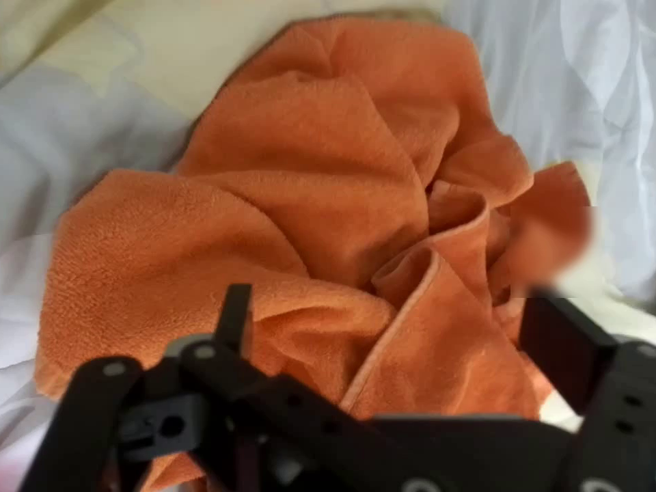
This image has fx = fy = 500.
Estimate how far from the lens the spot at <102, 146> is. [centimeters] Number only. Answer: 26.2
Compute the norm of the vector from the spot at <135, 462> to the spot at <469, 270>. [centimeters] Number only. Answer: 31.9
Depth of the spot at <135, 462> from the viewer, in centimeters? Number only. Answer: 10.7
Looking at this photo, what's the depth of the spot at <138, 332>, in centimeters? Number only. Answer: 21.9
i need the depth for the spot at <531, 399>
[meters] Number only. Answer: 0.361
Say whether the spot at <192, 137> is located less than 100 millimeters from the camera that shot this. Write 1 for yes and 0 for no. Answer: 0
